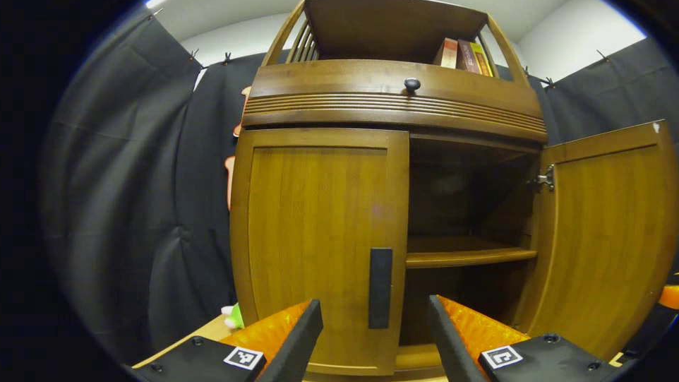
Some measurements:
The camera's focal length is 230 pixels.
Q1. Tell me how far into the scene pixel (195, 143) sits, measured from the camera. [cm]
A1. Roughly 90.6 cm from the viewpoint.

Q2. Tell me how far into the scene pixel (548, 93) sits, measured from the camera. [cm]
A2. Roughly 76.7 cm from the viewpoint.

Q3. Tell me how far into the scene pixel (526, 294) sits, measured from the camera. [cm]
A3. Roughly 28.5 cm from the viewpoint.

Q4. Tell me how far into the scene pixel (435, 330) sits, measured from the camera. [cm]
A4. Roughly 10.8 cm from the viewpoint.

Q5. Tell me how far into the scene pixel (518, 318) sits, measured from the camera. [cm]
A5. Roughly 28.3 cm from the viewpoint.

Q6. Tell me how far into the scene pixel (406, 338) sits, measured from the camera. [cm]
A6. Roughly 43.2 cm from the viewpoint.

